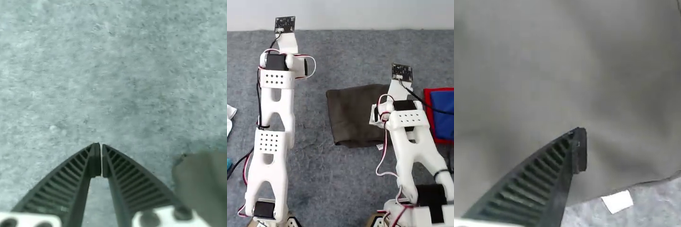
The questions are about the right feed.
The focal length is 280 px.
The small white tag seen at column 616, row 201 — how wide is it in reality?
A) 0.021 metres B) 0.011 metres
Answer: B
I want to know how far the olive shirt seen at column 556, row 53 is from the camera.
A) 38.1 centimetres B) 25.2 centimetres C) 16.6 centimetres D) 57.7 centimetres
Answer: C
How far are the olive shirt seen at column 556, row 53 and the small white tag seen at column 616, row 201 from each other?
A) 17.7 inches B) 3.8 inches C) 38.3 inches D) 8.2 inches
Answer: B
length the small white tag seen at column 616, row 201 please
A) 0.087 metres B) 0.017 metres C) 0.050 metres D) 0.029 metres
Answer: B
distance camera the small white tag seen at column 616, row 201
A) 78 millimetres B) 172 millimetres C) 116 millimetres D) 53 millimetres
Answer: B
